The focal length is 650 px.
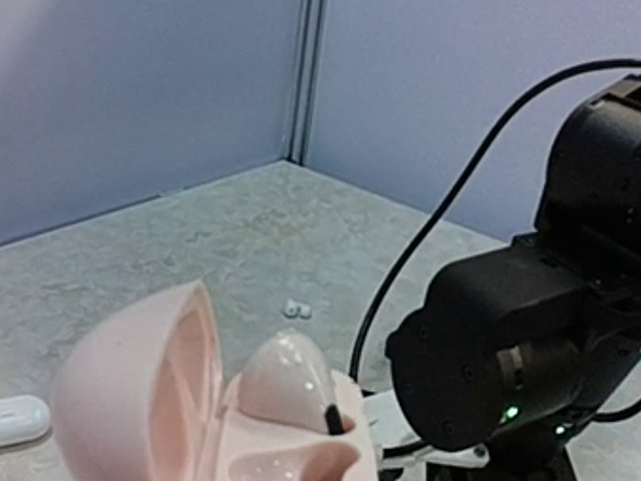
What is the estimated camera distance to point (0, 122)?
643mm

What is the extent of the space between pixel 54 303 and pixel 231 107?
0.464 meters

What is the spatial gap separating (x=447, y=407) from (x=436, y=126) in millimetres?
783

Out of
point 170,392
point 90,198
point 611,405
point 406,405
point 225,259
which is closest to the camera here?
point 170,392

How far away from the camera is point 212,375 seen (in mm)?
90

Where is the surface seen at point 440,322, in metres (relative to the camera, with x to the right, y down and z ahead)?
(0.043, 0.030, 0.232)

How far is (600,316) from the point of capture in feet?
0.761

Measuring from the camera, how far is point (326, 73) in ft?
3.478

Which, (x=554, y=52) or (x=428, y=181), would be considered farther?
(x=428, y=181)

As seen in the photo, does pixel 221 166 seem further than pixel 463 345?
Yes

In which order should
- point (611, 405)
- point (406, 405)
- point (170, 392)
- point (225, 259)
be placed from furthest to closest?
point (225, 259) > point (611, 405) > point (406, 405) > point (170, 392)

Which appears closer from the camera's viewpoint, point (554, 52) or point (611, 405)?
point (611, 405)

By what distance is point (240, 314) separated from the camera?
636mm

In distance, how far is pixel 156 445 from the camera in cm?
6.9

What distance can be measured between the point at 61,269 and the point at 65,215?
0.134 m

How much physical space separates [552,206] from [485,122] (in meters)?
0.681

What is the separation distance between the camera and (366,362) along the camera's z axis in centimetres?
59.3

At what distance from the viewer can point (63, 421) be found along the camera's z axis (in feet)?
0.238

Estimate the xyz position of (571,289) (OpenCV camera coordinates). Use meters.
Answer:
(0.094, 0.020, 0.232)

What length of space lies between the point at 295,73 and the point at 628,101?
33.36 inches

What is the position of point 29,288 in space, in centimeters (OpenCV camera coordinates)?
(-29.4, 5.3, 61.2)

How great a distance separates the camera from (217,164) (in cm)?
97.7

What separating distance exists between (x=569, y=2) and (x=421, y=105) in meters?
0.280
